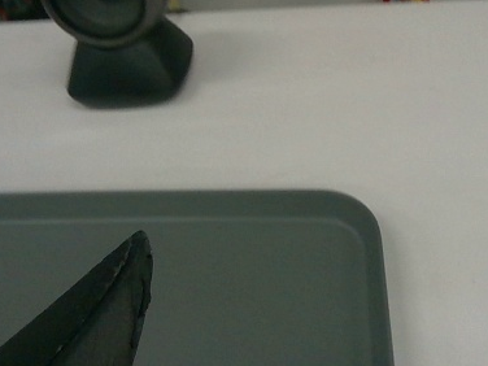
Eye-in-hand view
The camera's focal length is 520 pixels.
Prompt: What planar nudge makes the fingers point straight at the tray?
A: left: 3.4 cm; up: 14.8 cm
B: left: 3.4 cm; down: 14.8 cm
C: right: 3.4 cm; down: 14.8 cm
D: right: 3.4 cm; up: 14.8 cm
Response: B

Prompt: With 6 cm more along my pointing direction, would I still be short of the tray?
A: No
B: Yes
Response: B

